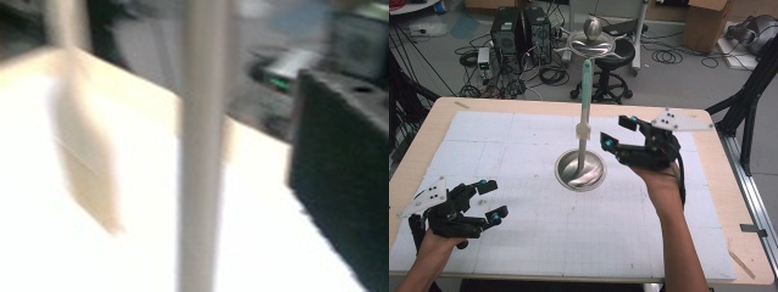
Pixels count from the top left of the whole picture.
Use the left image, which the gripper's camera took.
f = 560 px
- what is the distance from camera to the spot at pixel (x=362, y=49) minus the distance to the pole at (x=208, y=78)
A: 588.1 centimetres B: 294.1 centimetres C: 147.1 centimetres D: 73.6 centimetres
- C: 147.1 centimetres
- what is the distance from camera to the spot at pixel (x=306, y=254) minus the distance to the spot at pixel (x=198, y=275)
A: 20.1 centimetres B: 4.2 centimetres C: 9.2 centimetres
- A: 20.1 centimetres
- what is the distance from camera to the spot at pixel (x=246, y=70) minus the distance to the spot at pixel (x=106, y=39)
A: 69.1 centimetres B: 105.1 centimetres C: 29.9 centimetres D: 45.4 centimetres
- A: 69.1 centimetres
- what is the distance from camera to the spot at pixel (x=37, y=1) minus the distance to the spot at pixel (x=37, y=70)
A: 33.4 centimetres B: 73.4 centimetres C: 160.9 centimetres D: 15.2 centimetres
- C: 160.9 centimetres
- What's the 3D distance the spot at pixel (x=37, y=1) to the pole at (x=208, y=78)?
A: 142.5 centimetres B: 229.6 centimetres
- B: 229.6 centimetres
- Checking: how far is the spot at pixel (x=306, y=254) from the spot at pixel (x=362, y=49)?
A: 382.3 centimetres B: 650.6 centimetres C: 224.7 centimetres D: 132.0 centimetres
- D: 132.0 centimetres
